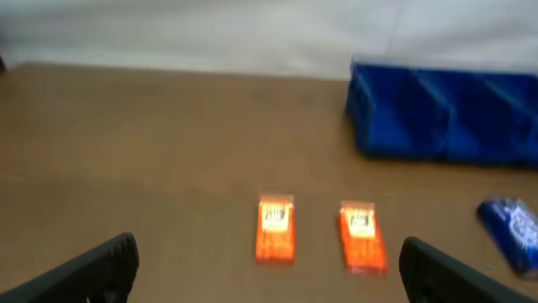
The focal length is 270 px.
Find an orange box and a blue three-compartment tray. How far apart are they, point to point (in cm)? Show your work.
Orange box: pixel (275, 235), depth ≈ 26.9 cm
Blue three-compartment tray: pixel (450, 114), depth ≈ 33.1 cm
Gap across the image ≈ 25.3 cm
Depth gap = 33.1 - 26.9 = 6.2 cm
Total distance = √(gap across the image² + depth gap²) = √(25.3² + 6.2²) = 26.0 cm
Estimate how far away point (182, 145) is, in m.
0.39
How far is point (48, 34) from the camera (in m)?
0.55
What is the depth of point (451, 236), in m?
0.28
